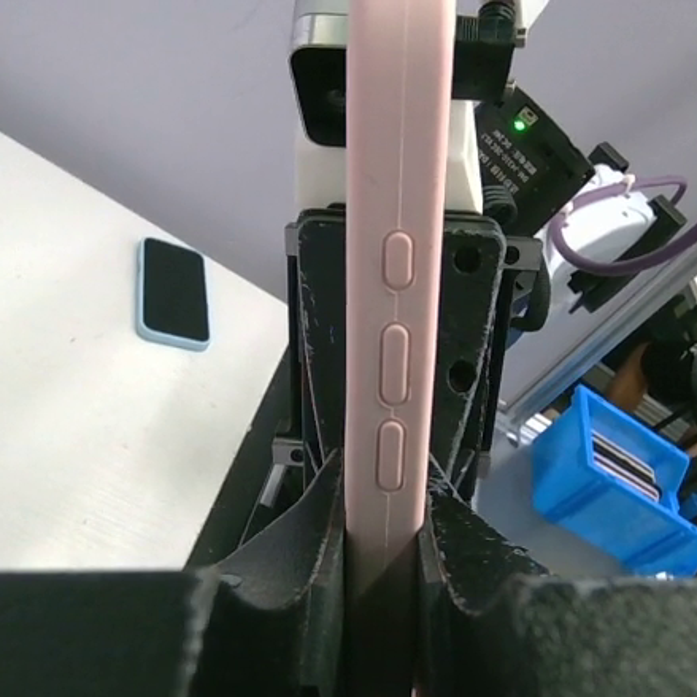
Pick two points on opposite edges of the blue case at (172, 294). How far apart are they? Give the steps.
Physical size ≈ 7.5 cm
Opposite edges: (136, 293), (206, 295)
Size in pixels = sqrt((206 - 136)^2 + (295 - 293)^2) = 70 px
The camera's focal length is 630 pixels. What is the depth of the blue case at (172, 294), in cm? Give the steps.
Distance = focal length * physical size / size in pixels = 630 * 7.5 / 70 = 67.5 cm
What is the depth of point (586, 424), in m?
0.78
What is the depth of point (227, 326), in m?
0.70
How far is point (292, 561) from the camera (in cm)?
8.2
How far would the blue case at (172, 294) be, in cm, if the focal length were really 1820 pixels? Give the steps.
Distance = focal length * physical size / size in pixels = 1820 * 7.5 / 70 = 195.0 cm
